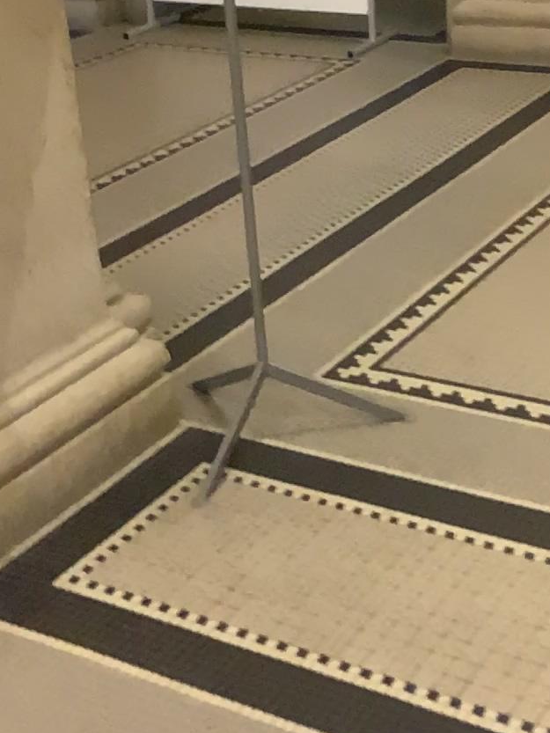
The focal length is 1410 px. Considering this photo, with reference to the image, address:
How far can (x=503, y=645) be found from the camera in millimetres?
2335

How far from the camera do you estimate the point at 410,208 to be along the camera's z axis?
13.9 ft

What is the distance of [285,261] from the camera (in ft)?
12.8

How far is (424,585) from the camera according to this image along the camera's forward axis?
2.51 m

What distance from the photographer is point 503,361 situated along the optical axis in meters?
3.27

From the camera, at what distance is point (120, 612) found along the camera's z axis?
2513mm

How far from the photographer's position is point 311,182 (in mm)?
4486

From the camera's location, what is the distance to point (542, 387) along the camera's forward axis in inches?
123

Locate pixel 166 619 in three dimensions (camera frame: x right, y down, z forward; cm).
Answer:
(-19, 44, 248)

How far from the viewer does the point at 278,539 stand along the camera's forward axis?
8.83 feet
